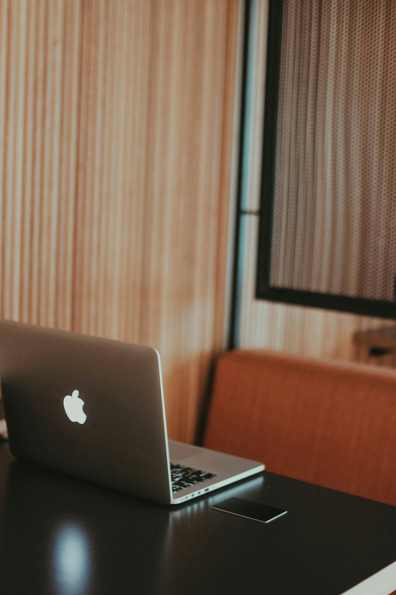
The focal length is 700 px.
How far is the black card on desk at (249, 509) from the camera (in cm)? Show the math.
Edge pixels: (212, 507), (286, 512)
Physical size ≈ 13.4 cm
Apparent size = √((286 - 212)² + (512 - 507)²) = 74 px
Depth = focal length · physical size / apparent size = 700 · 13.4 / 74 = 126.8 cm
